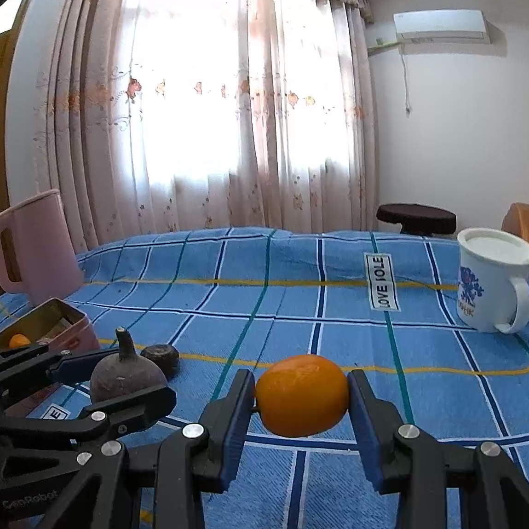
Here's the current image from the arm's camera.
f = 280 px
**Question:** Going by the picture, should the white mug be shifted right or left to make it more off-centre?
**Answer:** right

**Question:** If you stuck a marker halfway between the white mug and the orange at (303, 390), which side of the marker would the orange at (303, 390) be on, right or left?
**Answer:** left

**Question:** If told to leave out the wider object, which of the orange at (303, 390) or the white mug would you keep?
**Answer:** the orange

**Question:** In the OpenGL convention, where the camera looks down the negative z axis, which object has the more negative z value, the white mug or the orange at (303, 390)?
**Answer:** the white mug

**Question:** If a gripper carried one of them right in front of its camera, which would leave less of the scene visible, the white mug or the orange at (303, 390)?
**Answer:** the white mug

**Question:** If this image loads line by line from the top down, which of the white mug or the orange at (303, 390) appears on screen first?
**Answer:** the white mug

